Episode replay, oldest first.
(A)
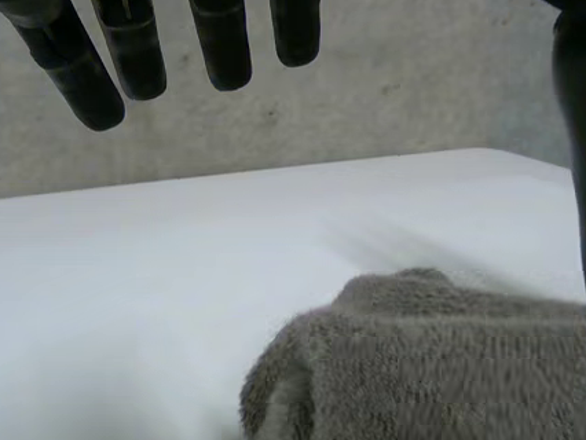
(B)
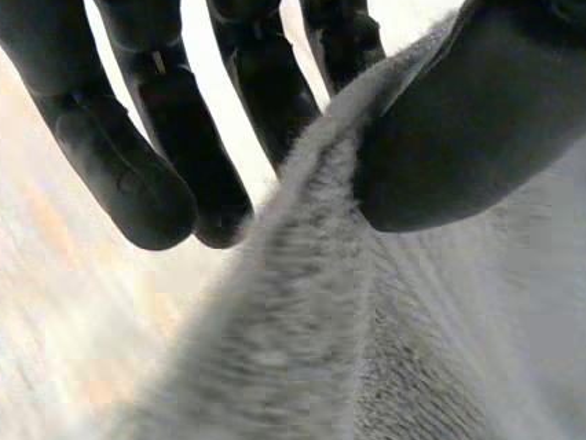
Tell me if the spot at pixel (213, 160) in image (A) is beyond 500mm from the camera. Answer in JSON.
{"value": true}
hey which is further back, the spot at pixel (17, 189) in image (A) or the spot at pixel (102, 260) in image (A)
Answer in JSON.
{"value": "spot at pixel (17, 189) in image (A)"}
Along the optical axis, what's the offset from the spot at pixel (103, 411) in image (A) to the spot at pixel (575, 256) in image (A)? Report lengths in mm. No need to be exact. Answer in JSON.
{"value_mm": 206}
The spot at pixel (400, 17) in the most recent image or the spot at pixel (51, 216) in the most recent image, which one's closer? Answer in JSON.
{"value": "spot at pixel (51, 216) in the most recent image"}
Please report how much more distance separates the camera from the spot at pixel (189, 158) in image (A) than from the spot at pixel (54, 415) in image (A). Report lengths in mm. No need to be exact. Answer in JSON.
{"value_mm": 444}
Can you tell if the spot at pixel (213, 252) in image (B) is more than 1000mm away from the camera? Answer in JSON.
{"value": false}
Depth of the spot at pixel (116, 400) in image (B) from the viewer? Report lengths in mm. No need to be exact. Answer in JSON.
{"value_mm": 518}
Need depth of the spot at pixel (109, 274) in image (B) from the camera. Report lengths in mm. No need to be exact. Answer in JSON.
{"value_mm": 549}
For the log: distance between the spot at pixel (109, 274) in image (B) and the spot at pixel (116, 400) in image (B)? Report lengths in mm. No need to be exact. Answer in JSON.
{"value_mm": 125}
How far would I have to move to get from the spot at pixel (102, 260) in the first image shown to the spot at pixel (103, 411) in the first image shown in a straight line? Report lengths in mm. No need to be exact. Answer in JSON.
{"value_mm": 205}
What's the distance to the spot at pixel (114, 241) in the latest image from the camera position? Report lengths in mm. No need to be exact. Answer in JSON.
{"value_mm": 559}
